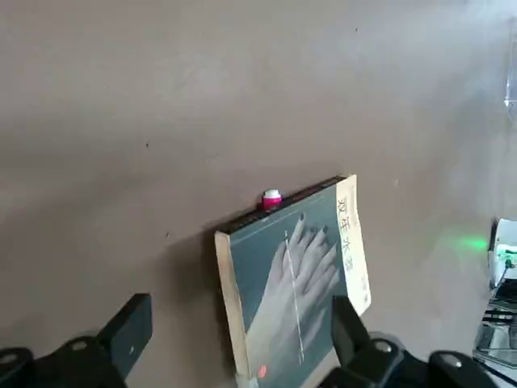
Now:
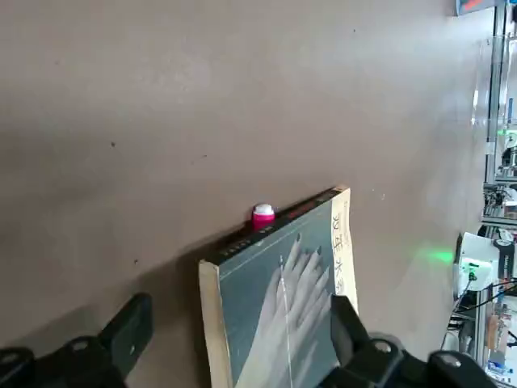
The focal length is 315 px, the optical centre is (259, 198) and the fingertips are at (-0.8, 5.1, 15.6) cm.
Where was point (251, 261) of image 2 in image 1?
[258, 233]
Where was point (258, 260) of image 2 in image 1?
[265, 233]
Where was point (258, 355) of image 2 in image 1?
[267, 311]
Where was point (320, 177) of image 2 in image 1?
[326, 166]
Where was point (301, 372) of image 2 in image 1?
[310, 332]
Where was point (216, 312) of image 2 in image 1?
[229, 273]
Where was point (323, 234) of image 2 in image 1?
[328, 215]
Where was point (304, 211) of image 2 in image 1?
[309, 194]
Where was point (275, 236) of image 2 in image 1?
[279, 214]
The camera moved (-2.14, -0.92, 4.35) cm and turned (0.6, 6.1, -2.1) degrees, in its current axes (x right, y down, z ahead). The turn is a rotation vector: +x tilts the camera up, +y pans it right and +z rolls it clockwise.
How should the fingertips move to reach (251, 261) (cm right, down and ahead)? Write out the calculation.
Match in image 1: (258, 233)
Lens distortion: small
Corrected for the turn = (258, 233) rotated by (-0.6, -6.1, 2.1) degrees = (223, 236)
Shift in x = 223 − 251 = -28 px
Pixels from centre = 223 − 259 = -36 px
Depth = (focal length × move right − pixels from centre × move ahead) / shift = (315 × (-2.14) − (-36) × 4.35) / (-28) = (-674.1 − (-156.6)) / (-28) = -517.5 / (-28) = 18.5 cm
Right of the camera = (x − centre x) × depth / focal length = (251 − 259) × 18.5 / 315 = -0.5 cm
Down from the camera = (y − centre y) × depth / focal length = (261 − 198) × 18.5 / 315 = 3.7 cm
Offset = (right, down, depth) − fingertips = (-0.5, 3.7, 18.5) − (-0.8, 5.1, 15.6) = (0.3, -1.4, 2.9) cm
Would the fingertips close on that exact spot? no
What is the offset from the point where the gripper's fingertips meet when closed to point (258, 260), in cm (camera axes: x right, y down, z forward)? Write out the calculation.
Match in image 1: (265, 233)
Lens distortion: small
Corrected for the turn = (265, 233) rotated by (-0.6, -6.1, 2.1) degrees = (230, 236)
Shift in x = 230 − 258 = -28 px
Pixels from centre = 230 − 259 = -29 px
Depth = (focal length × move right − pixels from centre × move ahead) / shift = (315 × (-2.14) − (-29) × 4.35) / (-28) = (-674.1 − (-126.15)) / (-28) = -547.95 / (-28) = 19.6 cm
Right of the camera = (x − centre x) × depth / focal length = (258 − 259) × 19.6 / 315 = -0.1 cm
Down from the camera = (y − centre y) × depth / focal length = (260 − 198) × 19.6 / 315 = 3.9 cm
Offset = (right, down, depth) − fingertips = (-0.1, 3.9, 19.6) − (-0.8, 5.1, 15.6) = (0.7, -1.2, 4.0) cm
Would the fingertips close on that exact spot? no
